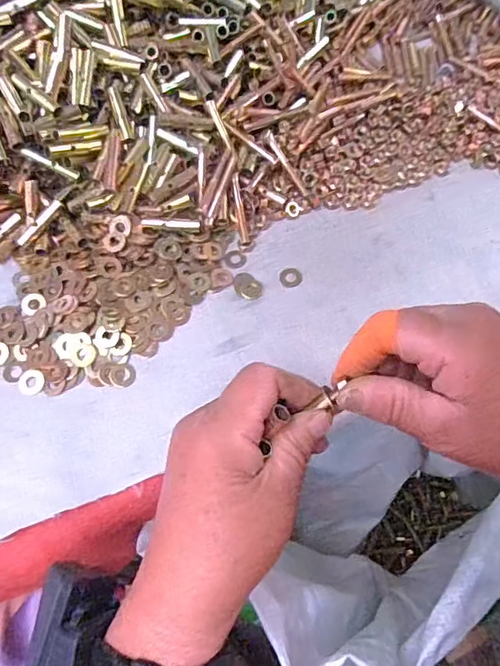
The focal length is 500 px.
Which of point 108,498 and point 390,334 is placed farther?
point 108,498

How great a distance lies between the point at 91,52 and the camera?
383 millimetres

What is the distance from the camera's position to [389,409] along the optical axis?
241 millimetres

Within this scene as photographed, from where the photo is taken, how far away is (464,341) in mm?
222

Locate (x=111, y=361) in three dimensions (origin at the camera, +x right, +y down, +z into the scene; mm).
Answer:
(-95, 19, 345)

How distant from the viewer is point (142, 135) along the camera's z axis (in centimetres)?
39.4

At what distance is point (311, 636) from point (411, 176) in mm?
368

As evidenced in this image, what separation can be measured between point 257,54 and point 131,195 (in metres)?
0.179

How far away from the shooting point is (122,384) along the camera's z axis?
0.339 meters

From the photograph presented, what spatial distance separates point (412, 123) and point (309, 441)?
0.316 metres

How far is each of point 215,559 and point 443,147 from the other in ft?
1.248

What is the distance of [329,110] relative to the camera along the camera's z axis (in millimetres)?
425

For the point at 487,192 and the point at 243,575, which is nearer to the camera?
the point at 243,575

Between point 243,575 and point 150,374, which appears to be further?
point 150,374

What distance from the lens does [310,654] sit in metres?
0.357

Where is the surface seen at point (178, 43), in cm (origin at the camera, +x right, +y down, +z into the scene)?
(-6.0, -24.3, 42.1)

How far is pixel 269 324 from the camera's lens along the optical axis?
0.358 metres

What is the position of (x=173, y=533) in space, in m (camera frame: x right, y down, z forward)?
(-0.034, 0.090, 0.226)

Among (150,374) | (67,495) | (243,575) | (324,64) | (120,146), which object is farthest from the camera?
(324,64)

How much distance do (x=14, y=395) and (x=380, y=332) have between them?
0.791 ft

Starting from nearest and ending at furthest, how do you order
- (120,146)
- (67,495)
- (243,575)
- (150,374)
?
(243,575) < (67,495) < (150,374) < (120,146)

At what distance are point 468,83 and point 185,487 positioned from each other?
44.2 centimetres

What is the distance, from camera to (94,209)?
0.378 meters
